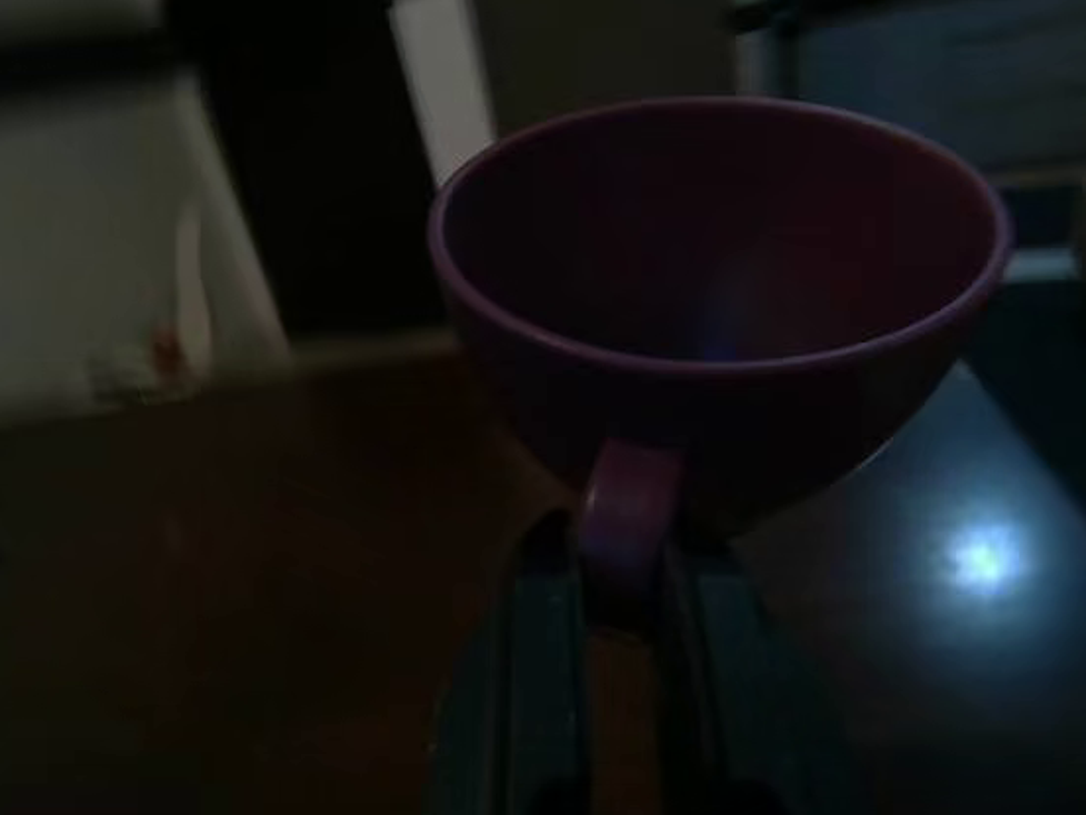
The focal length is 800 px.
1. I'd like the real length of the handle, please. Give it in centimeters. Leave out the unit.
2.3
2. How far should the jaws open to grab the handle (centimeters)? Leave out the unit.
1.0
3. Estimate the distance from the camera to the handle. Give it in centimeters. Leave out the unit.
10.1
